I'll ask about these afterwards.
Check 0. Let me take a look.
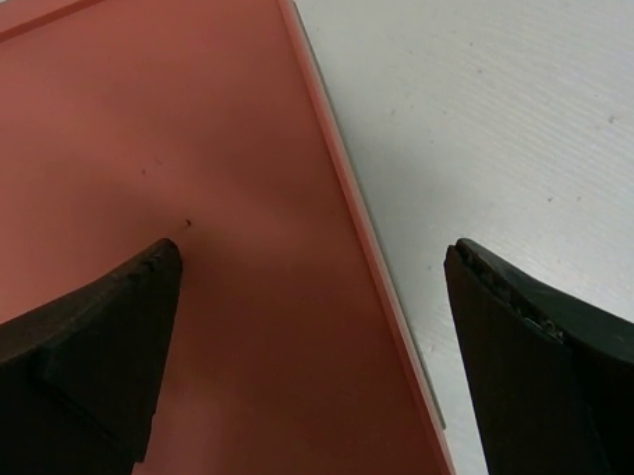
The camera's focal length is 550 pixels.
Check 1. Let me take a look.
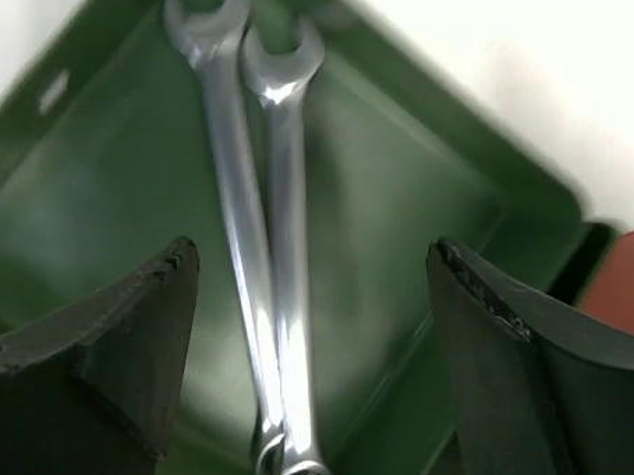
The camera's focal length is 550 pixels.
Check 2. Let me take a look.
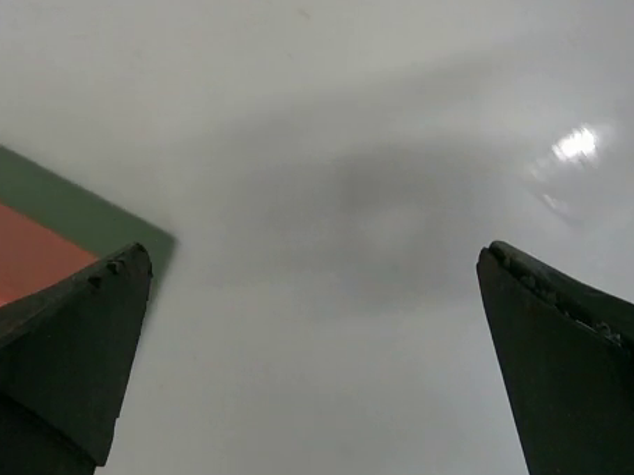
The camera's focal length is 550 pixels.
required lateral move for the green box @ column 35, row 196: left
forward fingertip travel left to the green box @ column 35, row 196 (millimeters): 163
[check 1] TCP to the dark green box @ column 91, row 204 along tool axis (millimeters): 62
